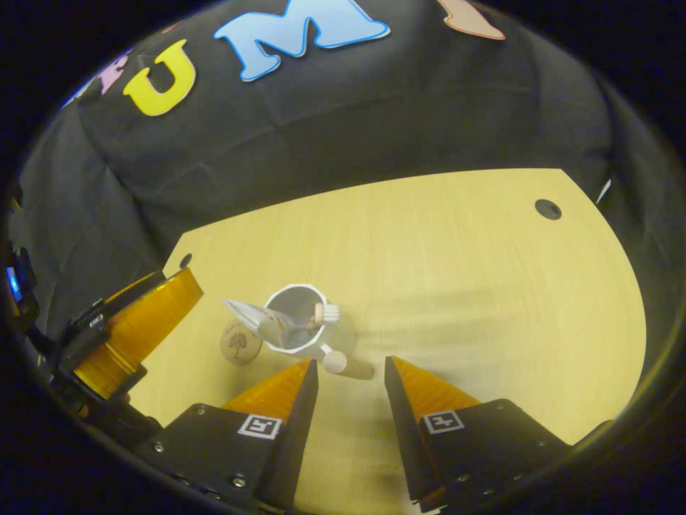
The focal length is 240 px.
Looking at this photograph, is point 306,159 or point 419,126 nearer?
point 419,126

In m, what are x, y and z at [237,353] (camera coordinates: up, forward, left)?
(-0.155, 0.292, 0.155)

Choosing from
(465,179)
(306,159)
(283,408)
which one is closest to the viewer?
(283,408)

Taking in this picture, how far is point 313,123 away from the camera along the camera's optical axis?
0.470 meters

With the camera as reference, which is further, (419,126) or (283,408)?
(419,126)

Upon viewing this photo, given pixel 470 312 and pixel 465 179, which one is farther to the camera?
pixel 465 179

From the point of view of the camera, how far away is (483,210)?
33.4 centimetres

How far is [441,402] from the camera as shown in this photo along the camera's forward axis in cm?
8.2

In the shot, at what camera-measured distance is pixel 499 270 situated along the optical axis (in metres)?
0.257

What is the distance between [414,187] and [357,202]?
4.76 inches

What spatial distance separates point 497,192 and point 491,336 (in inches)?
11.81

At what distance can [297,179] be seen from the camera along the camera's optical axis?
61.9 cm

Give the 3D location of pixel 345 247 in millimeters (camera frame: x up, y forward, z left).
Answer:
(19, 390, -5)

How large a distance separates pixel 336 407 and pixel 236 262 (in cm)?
39.3

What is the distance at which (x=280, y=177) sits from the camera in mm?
619

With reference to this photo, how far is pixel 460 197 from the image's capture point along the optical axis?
373mm

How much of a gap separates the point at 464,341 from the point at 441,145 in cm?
47.6

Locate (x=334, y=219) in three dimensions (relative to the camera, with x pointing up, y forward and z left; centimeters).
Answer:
(8.4, 45.4, 1.7)

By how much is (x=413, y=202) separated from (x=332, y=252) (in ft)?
0.588

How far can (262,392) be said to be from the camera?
9.6cm

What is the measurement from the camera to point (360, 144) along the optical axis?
1.647 feet

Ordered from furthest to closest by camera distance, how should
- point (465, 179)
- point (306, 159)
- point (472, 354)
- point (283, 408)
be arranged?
point (306, 159), point (465, 179), point (472, 354), point (283, 408)

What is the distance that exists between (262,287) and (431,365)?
309mm
